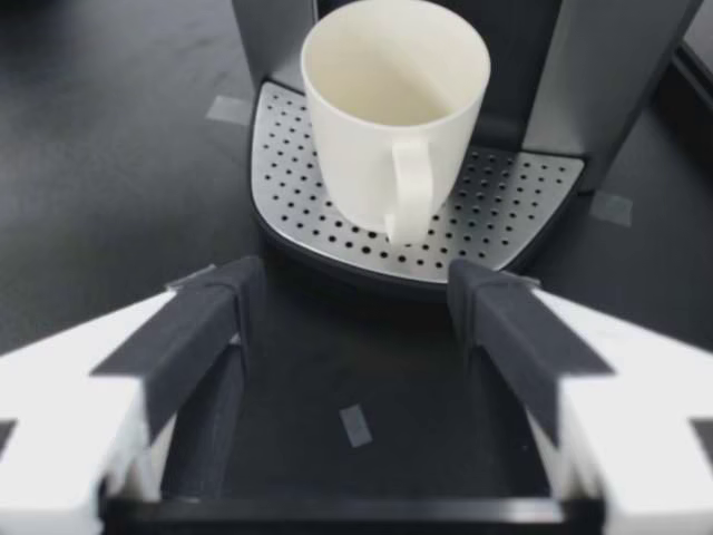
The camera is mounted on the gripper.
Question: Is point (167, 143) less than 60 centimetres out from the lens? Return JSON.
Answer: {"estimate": true}

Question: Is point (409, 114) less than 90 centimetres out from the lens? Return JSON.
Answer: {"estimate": true}

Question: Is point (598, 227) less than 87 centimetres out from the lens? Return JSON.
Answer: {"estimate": true}

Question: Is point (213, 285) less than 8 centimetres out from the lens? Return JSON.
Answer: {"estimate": false}

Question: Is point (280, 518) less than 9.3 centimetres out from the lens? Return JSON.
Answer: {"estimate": true}

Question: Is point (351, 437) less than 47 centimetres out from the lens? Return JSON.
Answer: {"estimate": true}

